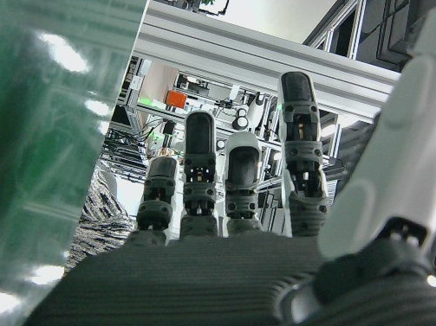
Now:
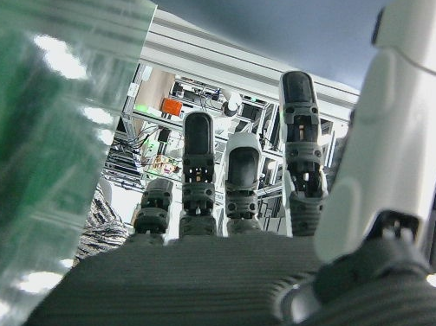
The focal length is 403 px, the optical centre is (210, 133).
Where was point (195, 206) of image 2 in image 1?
[196, 205]
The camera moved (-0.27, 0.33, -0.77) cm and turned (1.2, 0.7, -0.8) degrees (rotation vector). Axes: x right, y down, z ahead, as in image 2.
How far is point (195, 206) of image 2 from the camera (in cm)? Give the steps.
Match in image 1: (196, 205)
Lens distortion: small
With the camera's turn undone = (196, 205) rotated by (-1.2, -0.7, 0.8) degrees = (190, 214)
Disparity in y = 214 - 206 = 8 px, too small to triangulate
Estimated depth ≈ 21.3 cm
